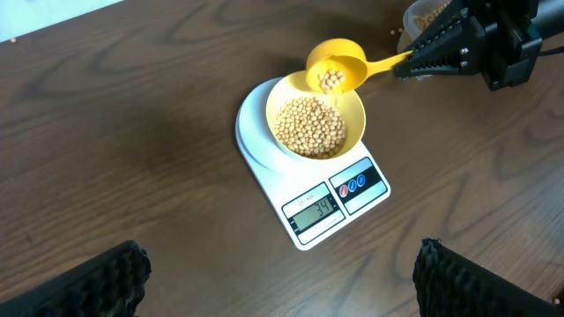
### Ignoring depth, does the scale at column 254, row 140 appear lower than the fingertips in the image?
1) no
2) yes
1

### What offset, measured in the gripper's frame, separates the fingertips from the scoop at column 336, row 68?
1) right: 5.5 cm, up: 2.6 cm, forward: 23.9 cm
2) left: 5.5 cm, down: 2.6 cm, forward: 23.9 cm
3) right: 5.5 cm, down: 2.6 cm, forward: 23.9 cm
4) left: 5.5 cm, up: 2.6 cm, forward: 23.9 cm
1

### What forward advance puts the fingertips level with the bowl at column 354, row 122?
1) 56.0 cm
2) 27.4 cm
2

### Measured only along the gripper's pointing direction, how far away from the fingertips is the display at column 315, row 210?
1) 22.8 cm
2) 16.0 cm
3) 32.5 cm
1

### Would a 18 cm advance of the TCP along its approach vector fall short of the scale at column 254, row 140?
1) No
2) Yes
2

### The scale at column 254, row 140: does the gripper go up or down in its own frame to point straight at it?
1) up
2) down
2

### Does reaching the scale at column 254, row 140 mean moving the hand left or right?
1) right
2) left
2

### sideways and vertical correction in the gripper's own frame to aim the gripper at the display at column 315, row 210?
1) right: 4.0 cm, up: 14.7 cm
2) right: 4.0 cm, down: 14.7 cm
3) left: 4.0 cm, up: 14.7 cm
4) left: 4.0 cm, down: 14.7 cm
2

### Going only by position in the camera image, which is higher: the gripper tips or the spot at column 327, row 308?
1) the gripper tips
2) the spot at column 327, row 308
1

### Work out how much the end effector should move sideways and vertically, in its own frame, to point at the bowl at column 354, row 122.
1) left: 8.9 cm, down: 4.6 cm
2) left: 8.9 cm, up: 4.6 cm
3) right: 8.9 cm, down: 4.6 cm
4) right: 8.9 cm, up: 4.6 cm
3

